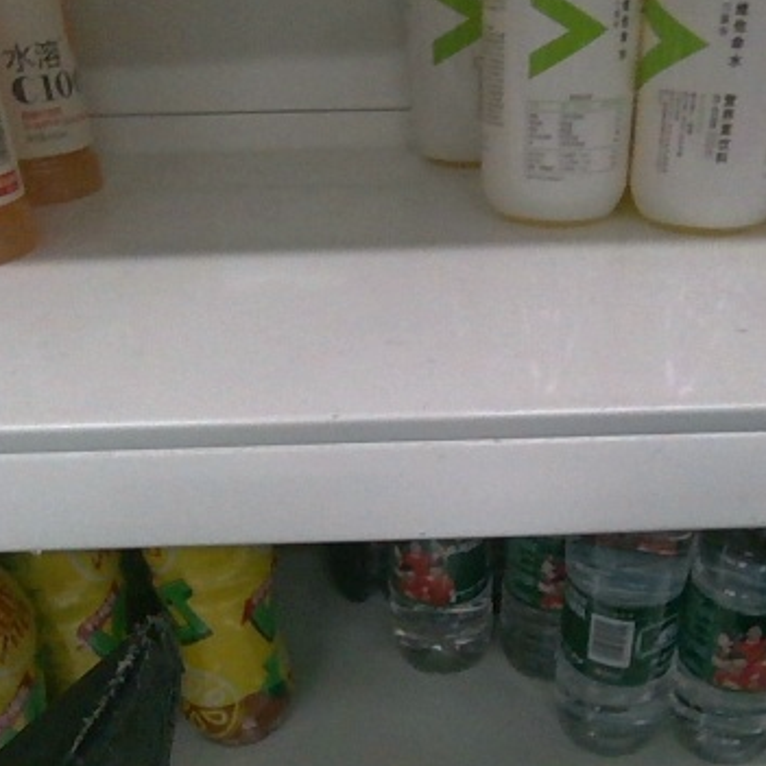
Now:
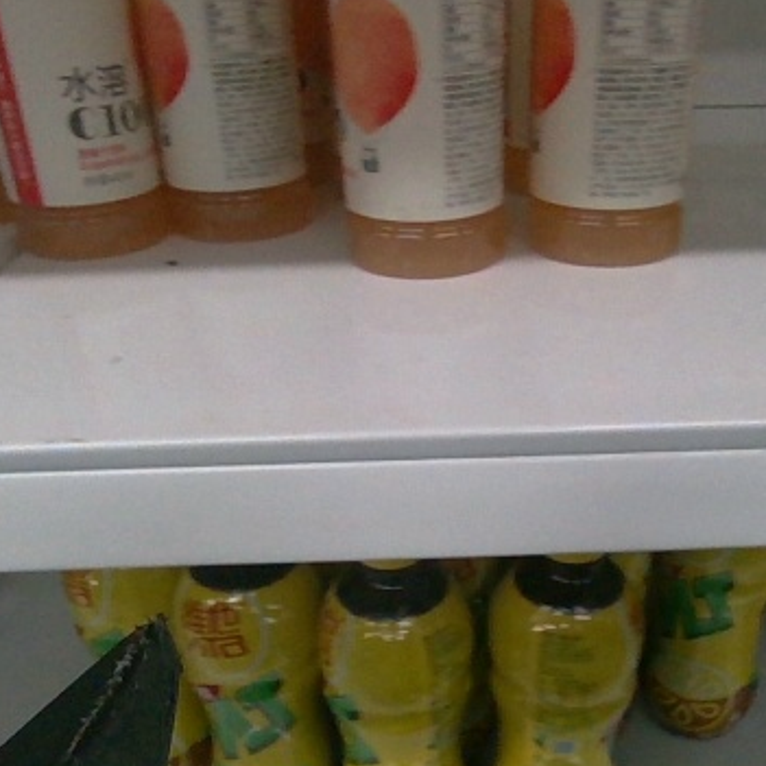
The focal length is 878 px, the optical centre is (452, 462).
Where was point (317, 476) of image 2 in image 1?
out of view
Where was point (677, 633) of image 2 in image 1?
[176, 641]
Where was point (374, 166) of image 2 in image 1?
out of view
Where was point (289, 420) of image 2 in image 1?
out of view
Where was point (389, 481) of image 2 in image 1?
out of view
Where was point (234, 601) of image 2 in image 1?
out of view
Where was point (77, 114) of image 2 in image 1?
out of view
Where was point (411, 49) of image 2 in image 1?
out of view
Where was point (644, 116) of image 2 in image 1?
out of view
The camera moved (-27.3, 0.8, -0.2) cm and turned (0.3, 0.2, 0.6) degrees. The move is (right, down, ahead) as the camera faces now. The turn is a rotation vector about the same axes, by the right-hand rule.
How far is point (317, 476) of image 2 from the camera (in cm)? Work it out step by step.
Match in image 1: out of view, so can't triangulate
Depth ≈ 24.0 cm
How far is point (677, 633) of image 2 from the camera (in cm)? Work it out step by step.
Match in image 1: (176, 641)
Lens distortion: small
Corrected for the turn = (176, 641) rotated by (-0.3, -0.2, -0.6) degrees = (174, 649)
Disparity in x = 174 − 677 = -503 px
Pixels from centre = 174 − 452 = -278 px
Depth = (focal length × move right − pixels from centre × move ahead) ÷ disparity = (878 × (-27.3) − (-278) × (-0.2)) ÷ (-503) = (-23969.4 − 55.6) ÷ (-503) = -24025 ÷ (-503) = 47.8 cm
